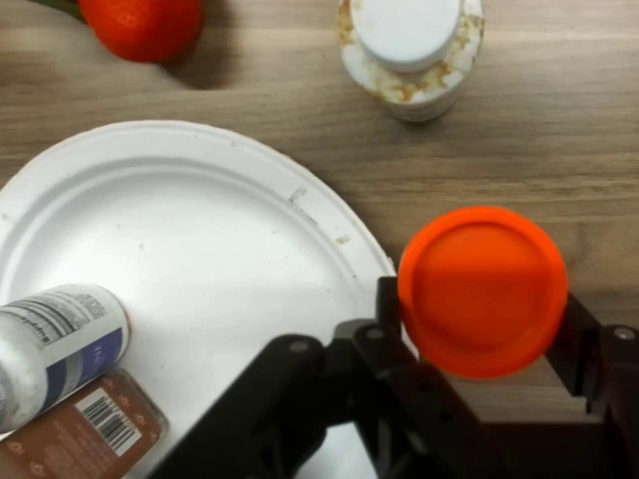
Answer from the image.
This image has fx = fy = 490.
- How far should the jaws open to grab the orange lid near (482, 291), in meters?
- about 0.051 m
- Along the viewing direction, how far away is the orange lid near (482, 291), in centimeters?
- about 15.0 cm
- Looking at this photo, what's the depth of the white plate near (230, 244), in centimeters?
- about 22.9 cm
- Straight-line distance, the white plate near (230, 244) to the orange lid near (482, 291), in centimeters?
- about 12.9 cm
